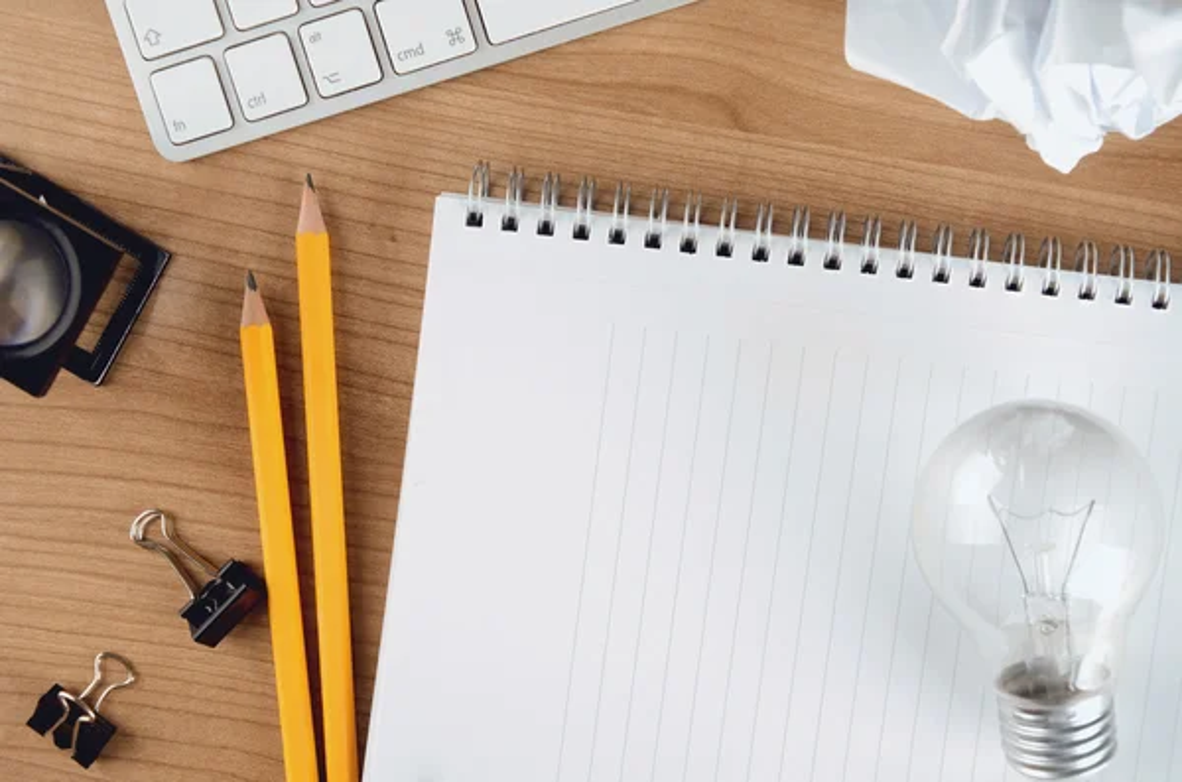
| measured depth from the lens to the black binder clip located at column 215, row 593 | 43.8 cm. |
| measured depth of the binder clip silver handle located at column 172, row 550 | 44.5 cm. |
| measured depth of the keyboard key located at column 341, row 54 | 43.6 cm. |
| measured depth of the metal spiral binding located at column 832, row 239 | 43.5 cm. |
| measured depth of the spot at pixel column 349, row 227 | 44.4 cm. |
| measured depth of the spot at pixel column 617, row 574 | 44.1 cm. |
